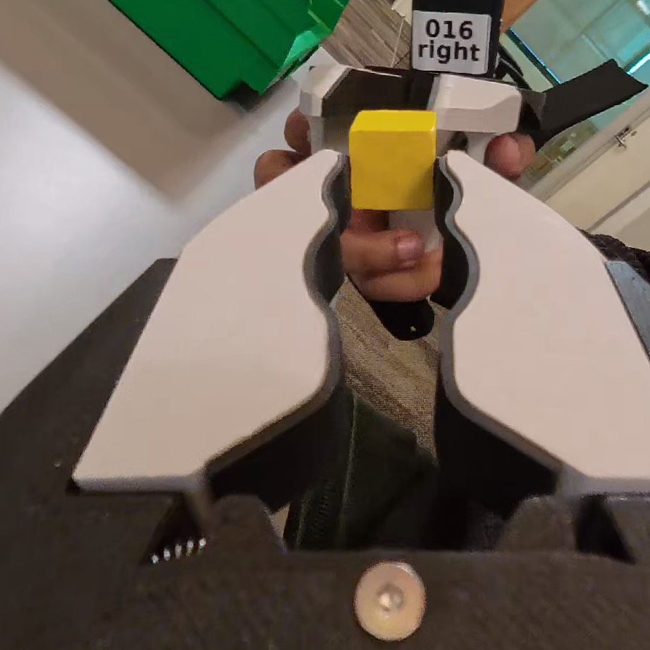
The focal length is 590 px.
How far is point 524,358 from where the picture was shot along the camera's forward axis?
0.076 m

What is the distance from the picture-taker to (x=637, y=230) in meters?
2.890

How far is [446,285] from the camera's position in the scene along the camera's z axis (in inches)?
4.09

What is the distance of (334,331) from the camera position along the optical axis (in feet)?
0.273

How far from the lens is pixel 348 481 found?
0.352m

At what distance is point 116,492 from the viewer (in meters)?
0.071

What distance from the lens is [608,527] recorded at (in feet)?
0.204

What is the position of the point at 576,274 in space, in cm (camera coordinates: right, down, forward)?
(3.9, -0.8, 8.6)

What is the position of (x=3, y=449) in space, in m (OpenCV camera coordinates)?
(-0.035, 0.012, 0.076)

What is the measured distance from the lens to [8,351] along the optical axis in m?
0.212

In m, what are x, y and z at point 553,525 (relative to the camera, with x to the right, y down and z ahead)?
(0.023, 0.019, 0.061)

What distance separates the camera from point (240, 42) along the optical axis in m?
0.375
